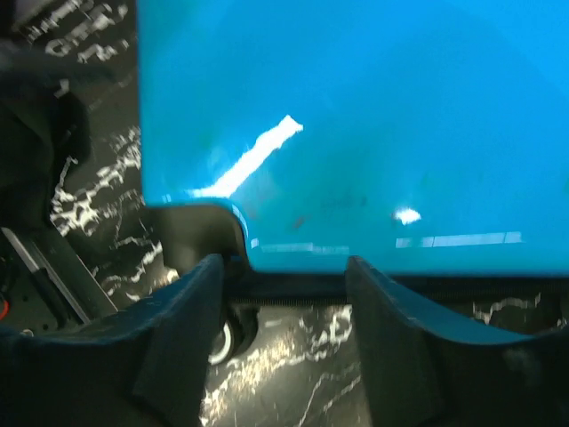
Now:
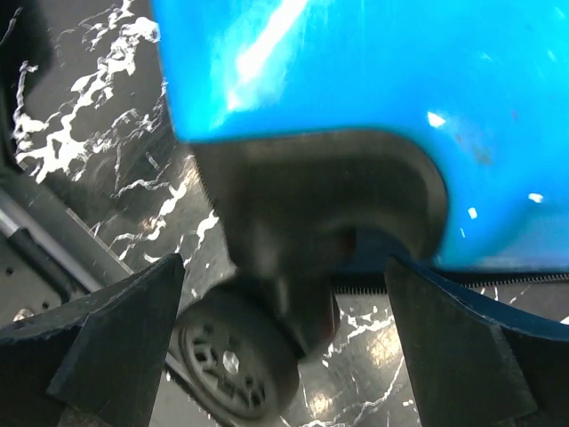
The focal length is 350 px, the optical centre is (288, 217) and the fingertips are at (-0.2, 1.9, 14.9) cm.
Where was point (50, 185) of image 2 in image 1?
[68, 238]
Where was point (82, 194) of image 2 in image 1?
[89, 246]
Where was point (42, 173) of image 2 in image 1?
[65, 229]
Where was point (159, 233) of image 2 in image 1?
[139, 277]
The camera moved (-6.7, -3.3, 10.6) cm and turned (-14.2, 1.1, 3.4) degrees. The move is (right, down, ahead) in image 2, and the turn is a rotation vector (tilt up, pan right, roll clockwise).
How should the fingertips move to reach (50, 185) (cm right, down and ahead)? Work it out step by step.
Same point in image 1: (68, 238)
Lens distortion: small
With the camera's turn undone = (68, 238) rotated by (14.2, -1.1, -3.4) degrees = (55, 164)
Parallax in y = 164 - 185 = -21 px
Pixels from centre = 164 - 217 = -53 px
Depth = (focal length * move down - pixels from centre * move ahead) / parallax = (350 * (-3.3) - (-53) * 10.6) / (-21) = (-1155 - (-561.8)) / (-21) = -593.2 / (-21) = 28.2 cm
Right of the camera: about -19.5 cm
Down from the camera: about -2.6 cm
From the fingertips = (right, down, depth) - fingertips = (-19.5, -2.6, 28.2) - (-0.2, 1.9, 14.9) = (-19.3, -4.5, 13.3) cm
Would the fingertips close on that exact spot? no
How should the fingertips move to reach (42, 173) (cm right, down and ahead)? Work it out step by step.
Same point in image 1: (65, 229)
Lens distortion: small
With the camera's turn undone = (65, 229) rotated by (14.2, -1.1, -3.4) degrees = (50, 155)
Parallax in y = 155 - 173 = -18 px
Pixels from centre = 155 - 217 = -62 px
Depth = (focal length * move down - pixels from centre * move ahead) / parallax = (350 * (-3.3) - (-62) * 10.6) / (-18) = (-1155 - (-657.2)) / (-18) = -497.8 / (-18) = 27.7 cm
Right of the camera: about -19.8 cm
Down from the camera: about -3.5 cm
From the fingertips = (right, down, depth) - fingertips = (-19.8, -3.5, 27.7) - (-0.2, 1.9, 14.9) = (-19.6, -5.4, 12.8) cm
Would the fingertips close on that exact spot? no
